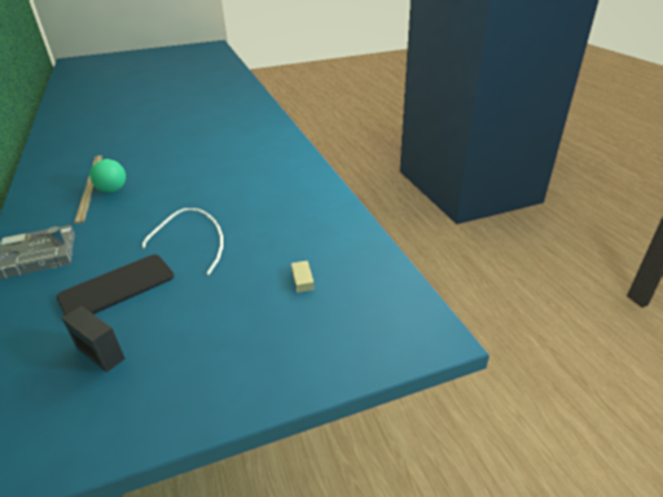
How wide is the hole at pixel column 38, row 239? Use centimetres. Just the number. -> 3.4
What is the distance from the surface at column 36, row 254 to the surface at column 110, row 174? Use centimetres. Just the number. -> 22.9
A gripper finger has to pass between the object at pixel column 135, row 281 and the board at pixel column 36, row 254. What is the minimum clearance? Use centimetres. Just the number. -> 7.4
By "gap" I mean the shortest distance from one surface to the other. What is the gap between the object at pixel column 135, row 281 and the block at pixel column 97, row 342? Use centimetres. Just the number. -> 4.5
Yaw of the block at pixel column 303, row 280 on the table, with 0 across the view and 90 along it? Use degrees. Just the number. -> 78
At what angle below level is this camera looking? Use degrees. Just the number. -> 36
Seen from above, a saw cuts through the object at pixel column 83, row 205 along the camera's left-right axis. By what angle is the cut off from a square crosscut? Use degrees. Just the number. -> 14
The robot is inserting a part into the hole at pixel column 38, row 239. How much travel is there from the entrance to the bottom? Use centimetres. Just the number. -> 0.5
